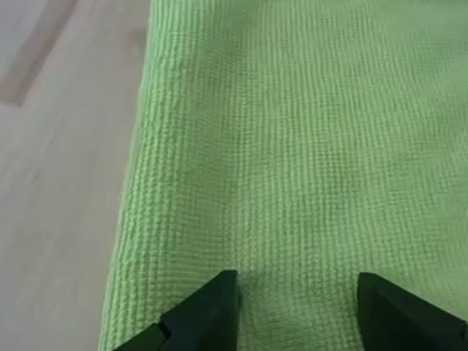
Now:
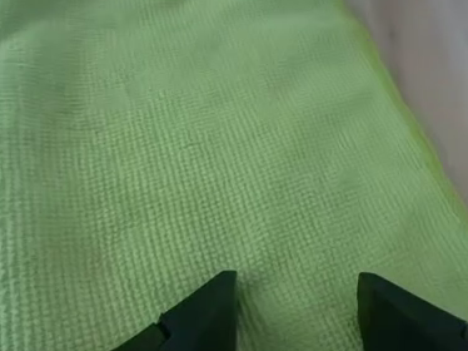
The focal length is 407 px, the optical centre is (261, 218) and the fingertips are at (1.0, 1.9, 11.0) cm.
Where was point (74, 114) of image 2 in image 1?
[237, 59]
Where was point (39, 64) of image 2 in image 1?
[217, 10]
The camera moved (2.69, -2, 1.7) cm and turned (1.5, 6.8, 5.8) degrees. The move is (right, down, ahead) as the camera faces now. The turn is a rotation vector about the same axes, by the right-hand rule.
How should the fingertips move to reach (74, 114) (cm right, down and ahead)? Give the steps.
Match in image 1: (237, 59)
Lens distortion: small
With the camera's turn undone = (237, 59) rotated by (-1.5, -6.8, -5.8) degrees = (173, 74)
Parallax in x = 173 - 74 = 99 px
Pixels from centre = 173 - 261 = -88 px
Depth = (focal length · move right - pixels from centre · move ahead) / parallax = (407 · 2.69 - (-88) · 1.7) / 99 = (1094.83 - (-149.6)) / 99 = 1244.43 / 99 = 12.6 cm
Right of the camera = (x - centre x) · depth / focal length = (74 - 261) · 12.6 / 407 = -5.8 cm
Down from the camera = (y - centre y) · depth / focal length = (114 - 218) · 12.6 / 407 = -3.2 cm
From the fingertips = (right, down, depth) - fingertips = (-5.8, -3.2, 12.6) - (1.0, 1.9, 11.0) = (-6.8, -5.1, 1.6) cm
Between the fingers? no
